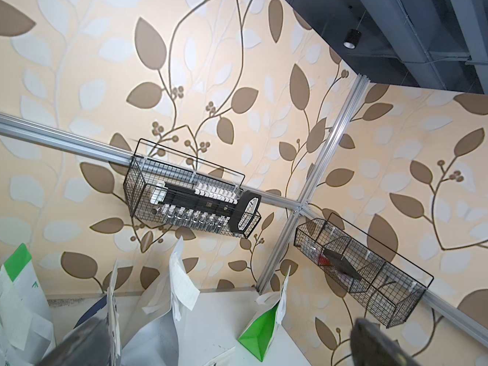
> How far forward, along the gripper's axis, is the green-and-white bag at (11,337) from the tips of the jaws in centimeters?
17 centimetres.
> For alignment with the green-and-white bag at (11,337), is a left correction of the hand required? (yes/no)
Yes.
> What is the up/down distance the TCP must travel in the tool frame to align with the green-and-white bag at (11,337) in centimeters?
Down by 25 centimetres.
